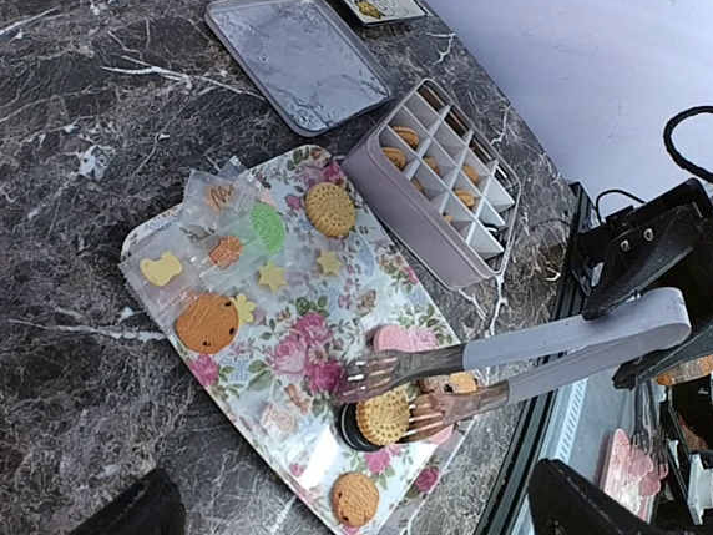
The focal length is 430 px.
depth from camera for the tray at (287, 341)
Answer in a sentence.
Its depth is about 30.4 cm.
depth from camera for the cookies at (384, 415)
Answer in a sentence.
Its depth is about 30.3 cm.
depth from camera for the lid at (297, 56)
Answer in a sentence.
Its depth is about 42.2 cm.
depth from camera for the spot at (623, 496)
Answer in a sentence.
Its depth is about 53.6 cm.
